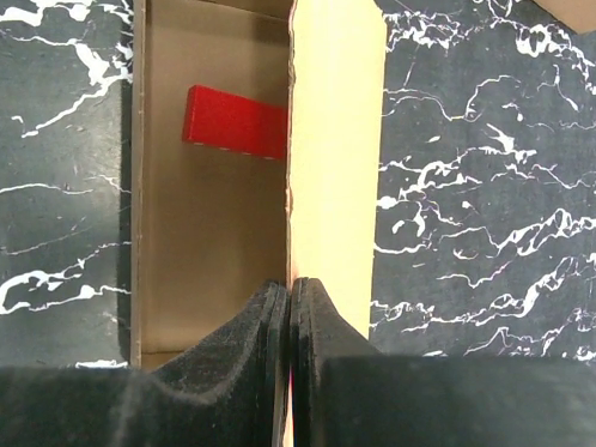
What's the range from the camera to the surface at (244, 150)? 25.5 cm
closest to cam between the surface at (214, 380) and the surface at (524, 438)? The surface at (524, 438)
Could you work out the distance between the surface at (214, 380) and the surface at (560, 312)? 45.0 cm
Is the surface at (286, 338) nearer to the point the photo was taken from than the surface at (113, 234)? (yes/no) Yes
